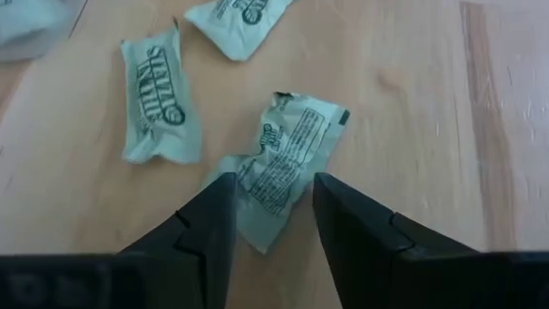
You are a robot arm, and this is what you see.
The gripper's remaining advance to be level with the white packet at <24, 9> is 36 millimetres.
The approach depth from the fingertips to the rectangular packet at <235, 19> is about 43 millimetres.
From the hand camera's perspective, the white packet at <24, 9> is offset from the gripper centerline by 58 millimetres up.
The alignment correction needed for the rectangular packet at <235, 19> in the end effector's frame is 17 millimetres to the left and 54 millimetres up.
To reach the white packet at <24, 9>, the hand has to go left.
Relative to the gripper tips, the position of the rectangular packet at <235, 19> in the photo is higher.
